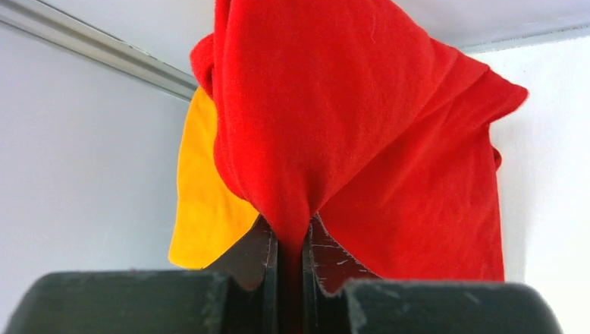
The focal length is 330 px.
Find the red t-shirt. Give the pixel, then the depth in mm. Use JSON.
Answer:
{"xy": [357, 103], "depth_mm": 137}

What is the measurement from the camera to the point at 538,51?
27.7cm

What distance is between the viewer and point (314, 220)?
0.411ft

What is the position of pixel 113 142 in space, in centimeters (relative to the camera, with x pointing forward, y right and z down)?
(42.3, -23.8, -3.2)

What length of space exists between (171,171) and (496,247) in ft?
1.394

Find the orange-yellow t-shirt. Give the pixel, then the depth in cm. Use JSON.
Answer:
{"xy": [202, 209], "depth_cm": 34.9}

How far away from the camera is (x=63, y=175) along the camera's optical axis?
376 millimetres

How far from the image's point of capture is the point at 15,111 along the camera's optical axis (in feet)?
1.108

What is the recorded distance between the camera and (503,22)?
0.273m

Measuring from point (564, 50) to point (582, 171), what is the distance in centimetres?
9.9

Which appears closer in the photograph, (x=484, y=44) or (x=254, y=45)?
(x=254, y=45)

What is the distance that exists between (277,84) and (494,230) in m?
0.229

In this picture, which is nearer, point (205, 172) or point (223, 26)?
point (223, 26)

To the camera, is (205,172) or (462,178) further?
(205,172)

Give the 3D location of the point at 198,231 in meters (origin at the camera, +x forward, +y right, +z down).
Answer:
(0.348, -0.104, 0.069)

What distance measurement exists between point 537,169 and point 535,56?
0.317 feet

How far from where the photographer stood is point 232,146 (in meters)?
0.127

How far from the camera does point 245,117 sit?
0.397ft

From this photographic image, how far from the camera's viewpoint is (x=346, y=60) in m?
0.131
